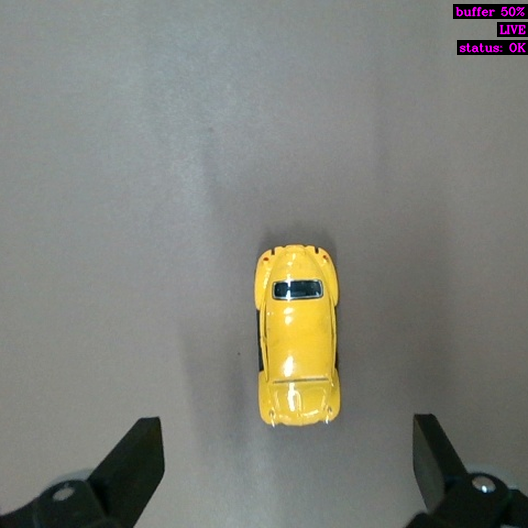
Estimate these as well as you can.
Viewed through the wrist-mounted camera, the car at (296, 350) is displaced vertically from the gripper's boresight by 9 millimetres up.
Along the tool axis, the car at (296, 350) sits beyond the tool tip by 58 millimetres.
